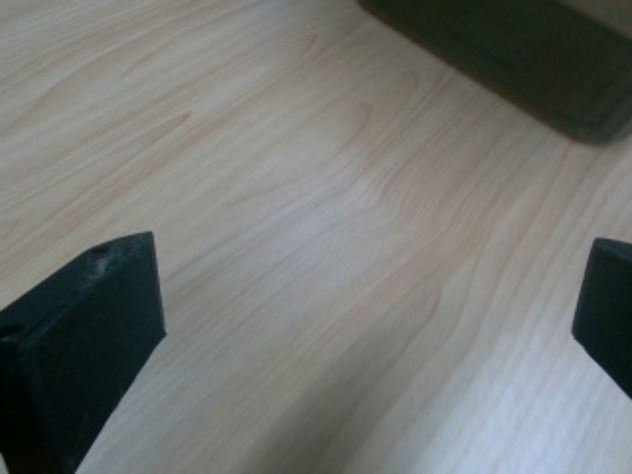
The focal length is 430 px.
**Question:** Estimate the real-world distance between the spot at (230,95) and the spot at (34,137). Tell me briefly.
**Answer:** Roughly 9.7 centimeters.

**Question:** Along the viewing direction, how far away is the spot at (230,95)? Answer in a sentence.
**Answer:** It's about 23.3 centimeters away.

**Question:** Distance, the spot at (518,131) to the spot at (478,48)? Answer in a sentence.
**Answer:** They're about 7.3 centimeters apart.

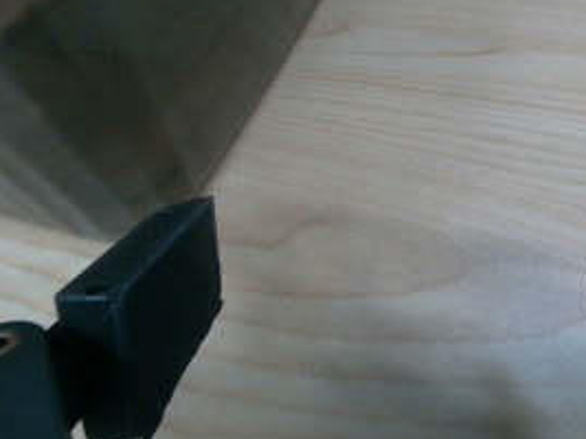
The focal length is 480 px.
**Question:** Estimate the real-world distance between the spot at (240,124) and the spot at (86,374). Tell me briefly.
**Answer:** Roughly 12.2 centimeters.

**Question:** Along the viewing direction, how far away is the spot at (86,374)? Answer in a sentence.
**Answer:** It's about 6.6 centimeters away.

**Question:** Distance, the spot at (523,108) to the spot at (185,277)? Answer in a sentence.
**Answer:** They're about 13.9 centimeters apart.

